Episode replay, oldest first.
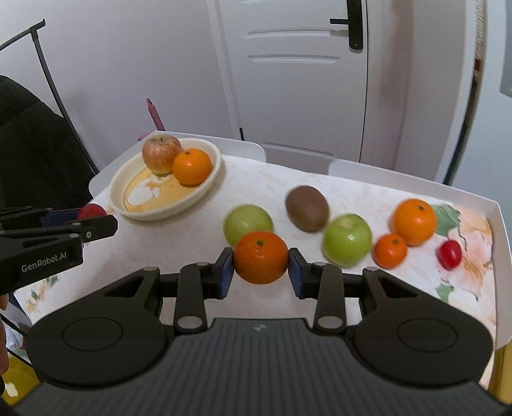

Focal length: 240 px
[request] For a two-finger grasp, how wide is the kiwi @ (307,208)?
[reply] around 5.2 cm
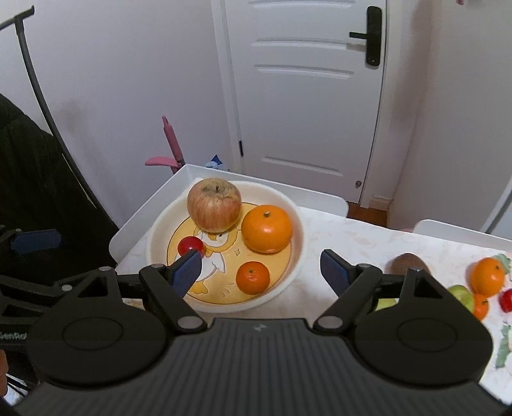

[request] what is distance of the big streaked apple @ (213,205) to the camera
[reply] around 28.0 cm
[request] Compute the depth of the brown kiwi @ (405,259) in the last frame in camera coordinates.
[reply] around 23.4 cm
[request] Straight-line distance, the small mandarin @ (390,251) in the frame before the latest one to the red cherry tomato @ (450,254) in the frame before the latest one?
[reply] around 8.2 cm
